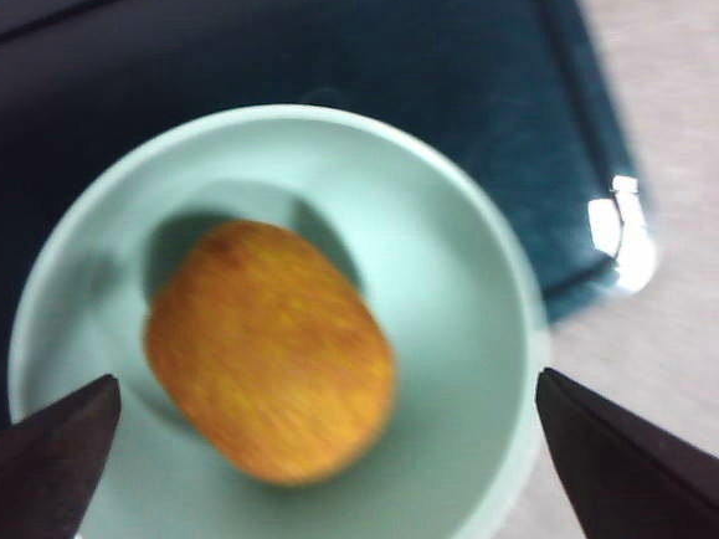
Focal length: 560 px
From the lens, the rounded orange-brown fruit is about 14.1 cm away.
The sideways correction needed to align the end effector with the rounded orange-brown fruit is 1.6 cm to the left.
